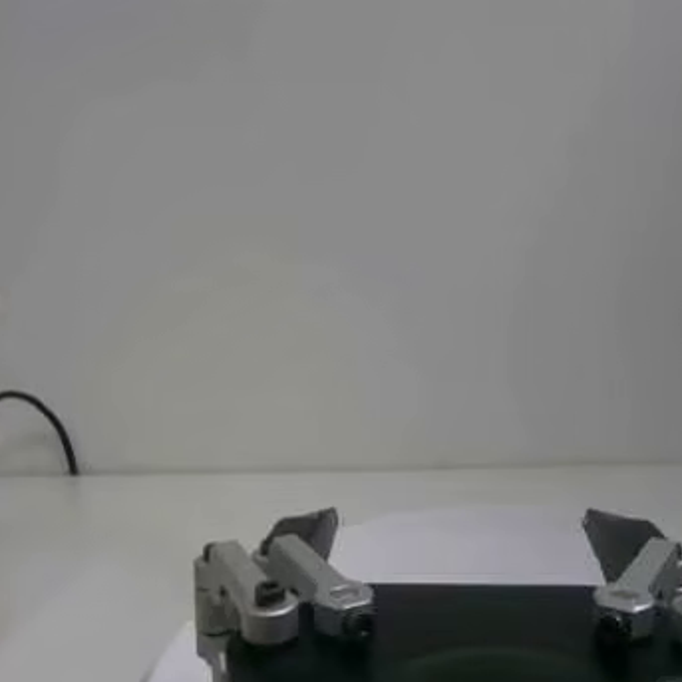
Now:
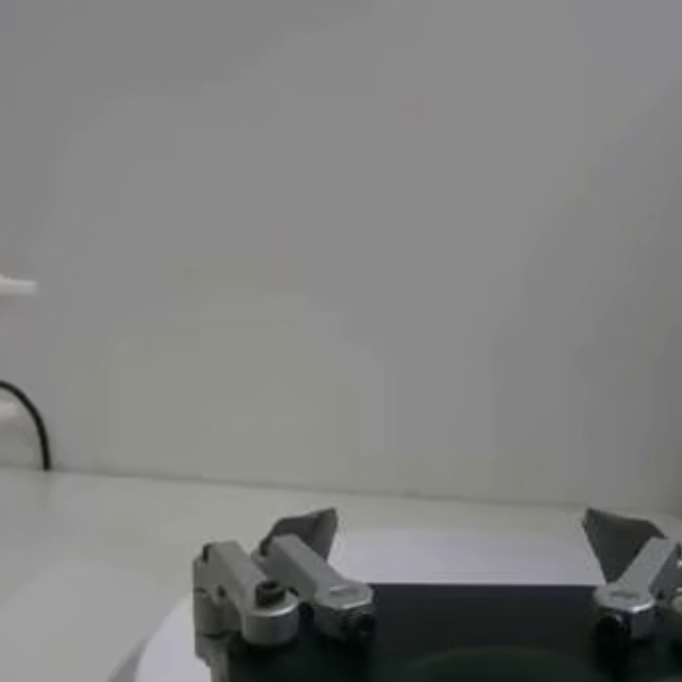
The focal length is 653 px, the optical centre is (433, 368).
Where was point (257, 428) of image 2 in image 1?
[278, 412]
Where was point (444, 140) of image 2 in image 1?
[439, 84]
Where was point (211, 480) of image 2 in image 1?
[239, 469]
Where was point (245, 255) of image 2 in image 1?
[244, 234]
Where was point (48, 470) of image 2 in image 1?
[73, 474]
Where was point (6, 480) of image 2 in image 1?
[30, 488]
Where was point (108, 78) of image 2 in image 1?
[80, 63]
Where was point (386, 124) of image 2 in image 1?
[375, 74]
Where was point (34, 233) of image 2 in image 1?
[30, 236]
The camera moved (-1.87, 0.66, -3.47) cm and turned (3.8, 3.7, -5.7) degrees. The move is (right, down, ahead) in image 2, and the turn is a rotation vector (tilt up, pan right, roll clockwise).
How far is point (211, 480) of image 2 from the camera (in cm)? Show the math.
In image 1: (239, 469)
Lens distortion: small
Without the rotation = (239, 469) rotated by (-3.8, -3.7, 5.7) degrees = (178, 494)
Parallax in x = 178 - 211 = -33 px
Pixels from centre = 178 - 433 = -255 px
Depth = (focal length * move right - pixels from centre * move ahead) / parallax = (653 * (-1.87) - (-255) * (-3.47)) / (-33) = (-1221.11 - 884.85) / (-33) = -2105.96 / (-33) = 63.8 cm
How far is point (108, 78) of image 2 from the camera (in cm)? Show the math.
In image 1: (80, 63)
Lens distortion: small
Without the rotation = (80, 63) rotated by (-3.8, -3.7, 5.7) degrees = (66, 69)
Parallax in x = 66 - 108 = -42 px
Pixels from centre = 66 - 433 = -367 px
Depth = (focal length * move right - pixels from centre * move ahead) / parallax = (653 * (-1.87) - (-367) * (-3.47)) / (-42) = (-1221.11 - 1273.49) / (-42) = -2494.6 / (-42) = 59.4 cm
